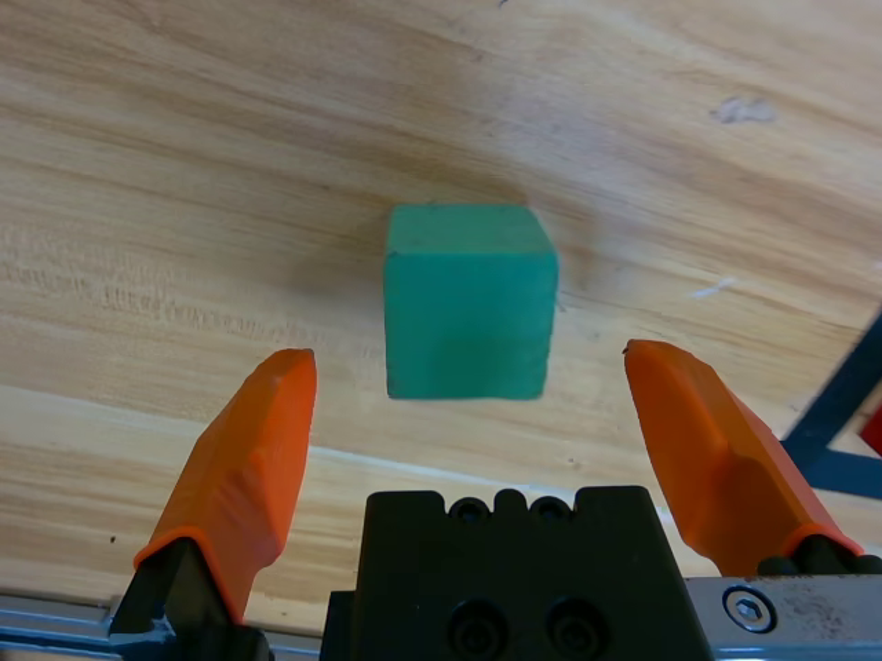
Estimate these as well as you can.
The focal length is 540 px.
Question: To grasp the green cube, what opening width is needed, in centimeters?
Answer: 4.0 centimeters.

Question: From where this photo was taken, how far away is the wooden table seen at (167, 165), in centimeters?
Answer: 14.9 centimeters.

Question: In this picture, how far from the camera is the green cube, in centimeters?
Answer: 12.9 centimeters.

